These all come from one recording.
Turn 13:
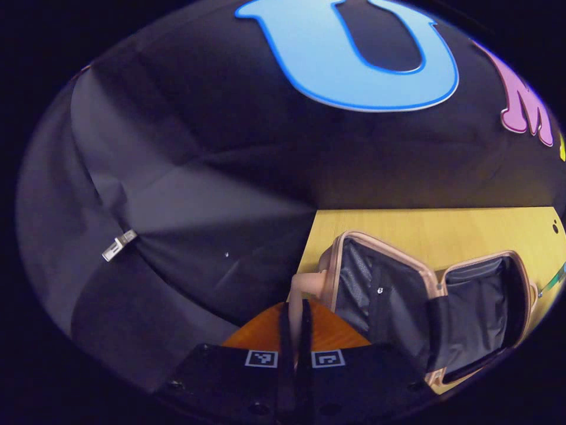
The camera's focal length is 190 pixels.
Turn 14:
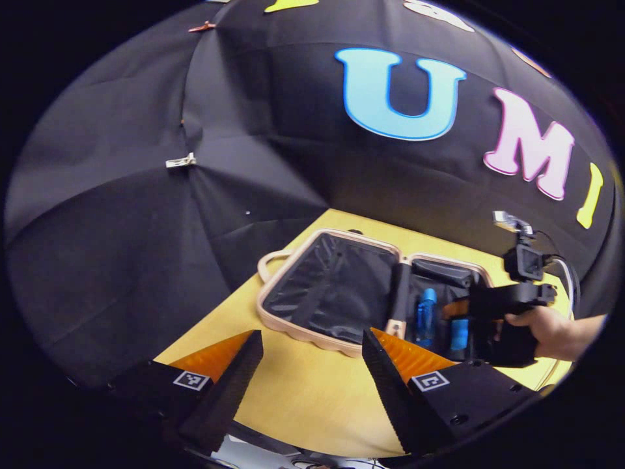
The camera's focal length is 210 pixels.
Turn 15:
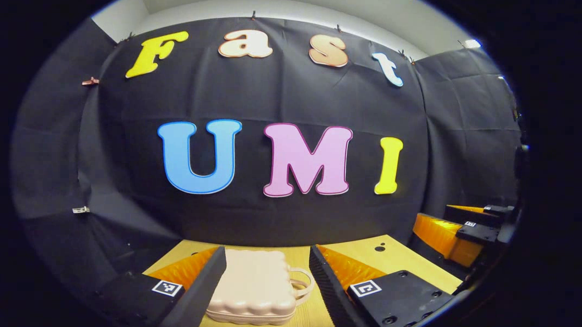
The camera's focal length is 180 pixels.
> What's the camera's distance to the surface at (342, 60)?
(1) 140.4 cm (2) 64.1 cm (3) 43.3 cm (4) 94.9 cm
(2)
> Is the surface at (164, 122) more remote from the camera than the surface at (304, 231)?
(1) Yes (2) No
(2)
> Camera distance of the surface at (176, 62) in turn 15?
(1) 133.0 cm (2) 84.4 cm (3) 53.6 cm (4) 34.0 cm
(3)
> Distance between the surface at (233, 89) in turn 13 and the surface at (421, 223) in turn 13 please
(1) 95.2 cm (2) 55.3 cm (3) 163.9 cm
(2)
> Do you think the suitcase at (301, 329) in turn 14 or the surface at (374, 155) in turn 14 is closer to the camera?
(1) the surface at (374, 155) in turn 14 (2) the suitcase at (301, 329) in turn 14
(2)
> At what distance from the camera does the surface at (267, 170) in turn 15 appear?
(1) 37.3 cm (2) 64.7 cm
(2)
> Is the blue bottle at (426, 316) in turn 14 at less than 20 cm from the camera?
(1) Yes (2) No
(2)
